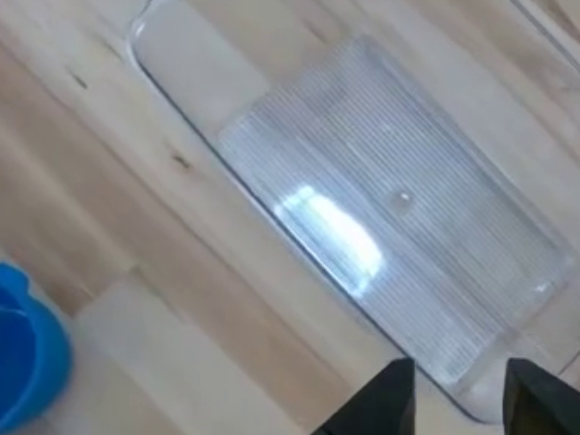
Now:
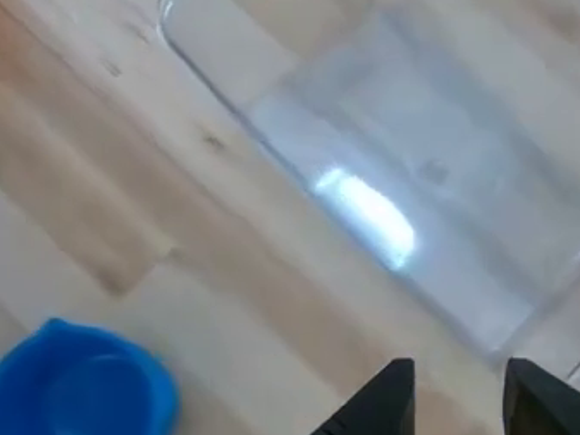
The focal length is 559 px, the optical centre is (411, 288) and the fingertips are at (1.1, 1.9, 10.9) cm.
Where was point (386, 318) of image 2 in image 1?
[339, 336]
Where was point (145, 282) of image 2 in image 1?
[101, 298]
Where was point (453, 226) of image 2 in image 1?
[417, 251]
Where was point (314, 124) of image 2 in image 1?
[284, 145]
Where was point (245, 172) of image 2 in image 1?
[210, 192]
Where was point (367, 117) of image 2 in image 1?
[338, 143]
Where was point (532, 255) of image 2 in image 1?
[493, 285]
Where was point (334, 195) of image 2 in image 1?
[299, 215]
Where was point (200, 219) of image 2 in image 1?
[160, 235]
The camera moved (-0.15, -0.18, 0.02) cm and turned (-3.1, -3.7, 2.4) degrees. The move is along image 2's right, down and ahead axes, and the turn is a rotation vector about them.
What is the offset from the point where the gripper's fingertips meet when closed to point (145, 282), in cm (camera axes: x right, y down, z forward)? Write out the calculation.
Same point in image 1: (101, 298)
Lens distortion: small
Without the rotation = (101, 298) rotated by (3.1, 3.7, -2.4) degrees = (147, 280)
Shift in x = 147 - 145 = 2 px, too small to triangulate
Depth by eye ≈ 30.9 cm
Right of the camera = (x - centre x) × depth / focal length = (145 - 411) × 30.9 / 559 = -14.7 cm
Down from the camera = (y - centre y) × depth / focal length = (282 - 288) × 30.9 / 559 = -0.3 cm
From the fingertips = (right, down, depth) - fingertips = (-14.7, -0.3, 30.9) - (1.1, 1.9, 10.9) = (-15.8, -2.2, 20.0) cm
Is that point where the fingertips would close? no
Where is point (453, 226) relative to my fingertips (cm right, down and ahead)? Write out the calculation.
Same point in image 1: (417, 251)
Lens distortion: small
Without the rotation = (417, 251) rotated by (3.1, 3.7, -2.4) degrees = (451, 219)
Shift in y = 219 - 226 = -7 px, too small to triangulate
Depth by eye ≈ 33.3 cm
Right of the camera = (x - centre x) × depth / focal length = (453 - 411) × 33.3 / 559 = 2.5 cm
Down from the camera = (y - centre y) × depth / focal length = (226 - 288) × 33.3 / 559 = -3.7 cm
From the fingertips = (right, down, depth) - fingertips = (2.5, -3.7, 33.3) - (1.1, 1.9, 10.9) = (1.4, -5.6, 22.4) cm
Is that point where the fingertips would close? no
